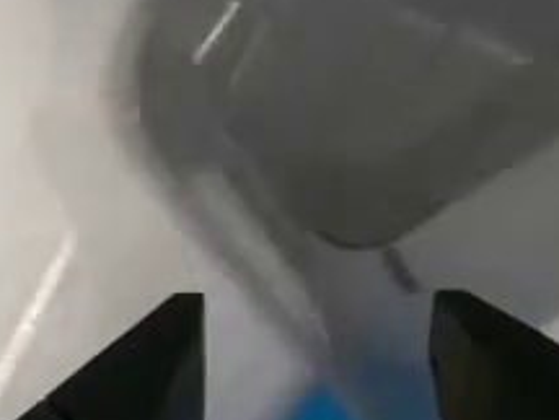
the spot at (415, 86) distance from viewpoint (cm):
25.0
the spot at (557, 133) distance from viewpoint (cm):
26.8
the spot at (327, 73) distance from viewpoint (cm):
24.2
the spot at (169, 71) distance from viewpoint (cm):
23.1
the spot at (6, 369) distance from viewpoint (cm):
26.8
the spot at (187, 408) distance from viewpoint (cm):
8.6
